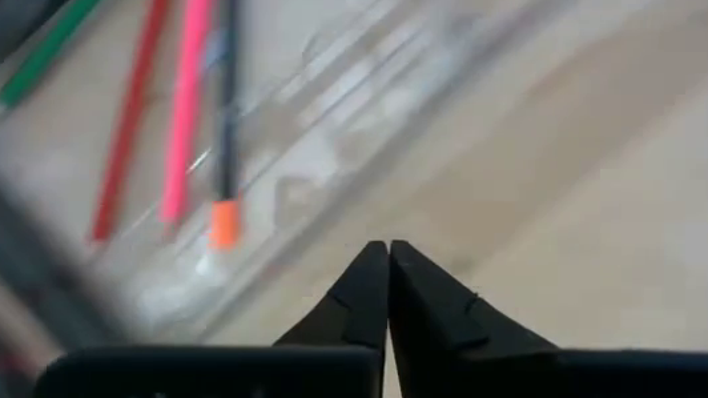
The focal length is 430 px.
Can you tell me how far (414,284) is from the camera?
3.08 inches

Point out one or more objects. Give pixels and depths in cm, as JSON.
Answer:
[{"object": "green stick", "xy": [65, 25], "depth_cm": 21.0}]

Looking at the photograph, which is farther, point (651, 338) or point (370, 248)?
point (651, 338)

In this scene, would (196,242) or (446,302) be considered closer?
(446,302)

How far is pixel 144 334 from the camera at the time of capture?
229mm

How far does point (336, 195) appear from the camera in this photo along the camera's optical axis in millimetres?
219

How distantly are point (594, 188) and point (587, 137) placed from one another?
0.083 feet

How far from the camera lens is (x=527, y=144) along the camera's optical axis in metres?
0.214

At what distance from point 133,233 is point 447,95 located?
0.175 metres

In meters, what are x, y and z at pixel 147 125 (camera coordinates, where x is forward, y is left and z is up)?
(0.215, 0.105, 0.037)

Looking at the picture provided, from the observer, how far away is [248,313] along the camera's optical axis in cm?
22.6

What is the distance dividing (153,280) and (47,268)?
2.03 inches

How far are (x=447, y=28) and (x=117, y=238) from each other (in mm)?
199

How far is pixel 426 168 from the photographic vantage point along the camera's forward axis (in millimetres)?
216

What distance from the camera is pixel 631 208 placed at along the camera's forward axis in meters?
0.216

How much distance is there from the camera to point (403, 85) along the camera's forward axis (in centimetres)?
21.2

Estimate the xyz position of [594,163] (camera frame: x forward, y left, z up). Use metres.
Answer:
(0.214, -0.119, 0.018)
